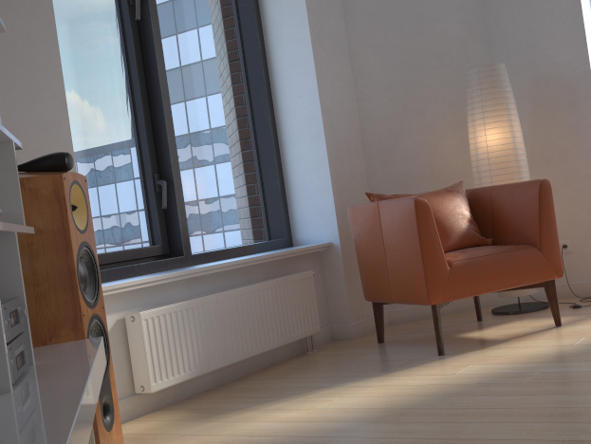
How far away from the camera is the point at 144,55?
448 cm

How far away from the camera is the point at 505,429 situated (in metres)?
2.68

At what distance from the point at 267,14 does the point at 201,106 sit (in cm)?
80

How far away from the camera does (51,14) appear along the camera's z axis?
3454mm

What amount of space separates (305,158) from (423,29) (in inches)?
49.3

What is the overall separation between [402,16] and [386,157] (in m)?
0.95

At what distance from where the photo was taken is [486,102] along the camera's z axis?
201 inches

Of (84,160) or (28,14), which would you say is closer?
(28,14)

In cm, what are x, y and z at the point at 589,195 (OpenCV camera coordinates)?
(191, -17, 534)

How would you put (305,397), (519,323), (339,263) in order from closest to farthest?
(305,397)
(519,323)
(339,263)

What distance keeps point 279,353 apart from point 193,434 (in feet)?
4.70

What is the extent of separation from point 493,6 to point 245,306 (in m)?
2.78

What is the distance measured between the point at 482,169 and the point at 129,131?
215cm

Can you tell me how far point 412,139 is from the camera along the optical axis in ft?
18.1

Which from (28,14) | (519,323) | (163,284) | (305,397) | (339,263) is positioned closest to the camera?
(28,14)

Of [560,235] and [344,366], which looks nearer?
[344,366]

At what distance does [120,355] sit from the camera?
3.75 m

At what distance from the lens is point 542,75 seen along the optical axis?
5450 mm

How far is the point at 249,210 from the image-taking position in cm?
516

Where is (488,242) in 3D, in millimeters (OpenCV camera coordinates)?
(1055, 112, 4558)

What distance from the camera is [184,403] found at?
392 centimetres

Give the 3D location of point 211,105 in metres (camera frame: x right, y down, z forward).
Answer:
(-0.49, -0.68, 4.97)
